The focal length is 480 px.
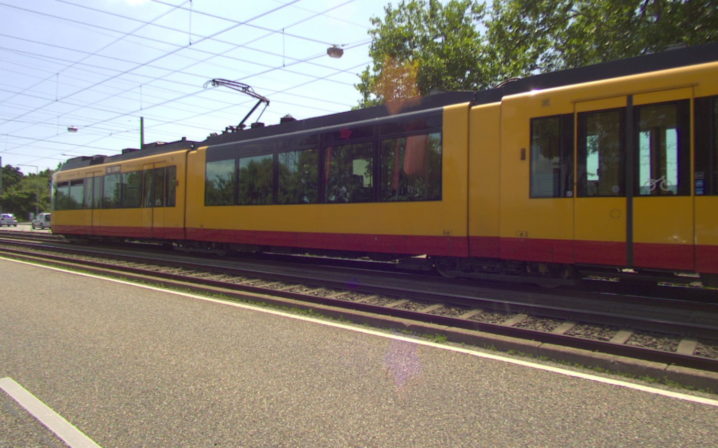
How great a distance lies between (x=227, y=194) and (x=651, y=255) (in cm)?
1032

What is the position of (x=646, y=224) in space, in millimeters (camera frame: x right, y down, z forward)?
(4135, 1, 7013)

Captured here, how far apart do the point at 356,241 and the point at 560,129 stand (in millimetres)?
4657

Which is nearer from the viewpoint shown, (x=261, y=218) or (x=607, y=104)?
(x=607, y=104)

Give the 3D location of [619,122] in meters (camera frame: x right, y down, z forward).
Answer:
(3.92, -1.50, 7.25)

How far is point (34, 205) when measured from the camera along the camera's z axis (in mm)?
75385

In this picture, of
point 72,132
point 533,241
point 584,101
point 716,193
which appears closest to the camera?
point 716,193

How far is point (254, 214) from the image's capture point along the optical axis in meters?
12.7

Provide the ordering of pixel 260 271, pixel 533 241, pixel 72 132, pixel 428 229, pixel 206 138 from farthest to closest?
1. pixel 72 132
2. pixel 206 138
3. pixel 260 271
4. pixel 428 229
5. pixel 533 241

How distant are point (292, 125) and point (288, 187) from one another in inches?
67.6

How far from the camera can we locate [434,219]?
9.23 m

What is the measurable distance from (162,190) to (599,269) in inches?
520

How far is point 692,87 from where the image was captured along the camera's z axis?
262 inches

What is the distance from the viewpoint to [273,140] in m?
12.3

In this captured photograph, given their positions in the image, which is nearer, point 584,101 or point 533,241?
point 584,101

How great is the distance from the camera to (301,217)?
11531mm

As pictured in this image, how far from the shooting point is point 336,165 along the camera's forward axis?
14147 mm

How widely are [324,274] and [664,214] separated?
637 cm

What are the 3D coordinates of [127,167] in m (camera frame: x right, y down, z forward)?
(-8.59, -2.04, 17.30)

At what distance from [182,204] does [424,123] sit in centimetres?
898

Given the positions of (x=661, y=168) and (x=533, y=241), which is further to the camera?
(x=533, y=241)

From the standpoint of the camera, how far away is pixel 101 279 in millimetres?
10171

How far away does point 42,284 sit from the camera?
9.42 m
